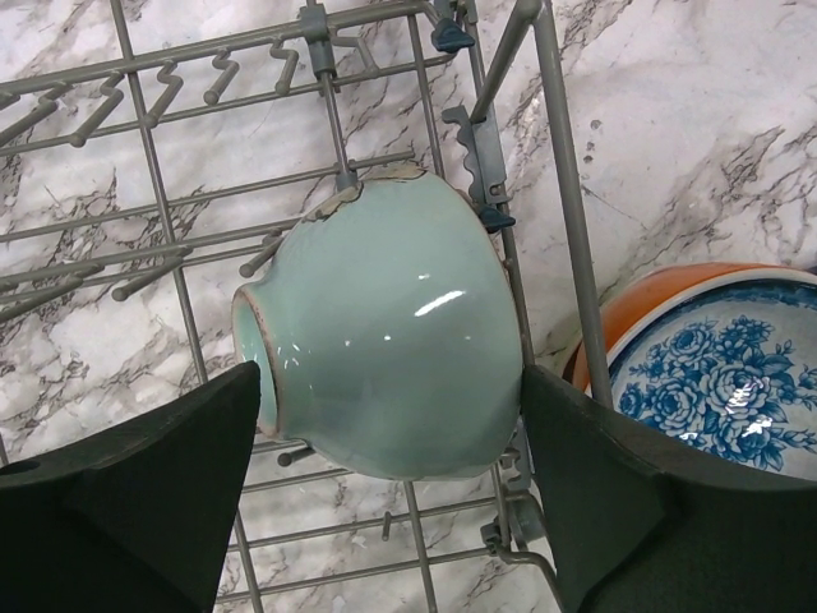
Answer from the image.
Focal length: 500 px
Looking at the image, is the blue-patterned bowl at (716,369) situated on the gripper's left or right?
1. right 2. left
1.
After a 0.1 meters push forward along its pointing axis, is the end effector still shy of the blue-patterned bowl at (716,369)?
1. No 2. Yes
1.
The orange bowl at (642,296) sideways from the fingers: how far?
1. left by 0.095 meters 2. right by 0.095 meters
2.
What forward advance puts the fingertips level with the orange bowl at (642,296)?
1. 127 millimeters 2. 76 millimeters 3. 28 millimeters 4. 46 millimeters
4.
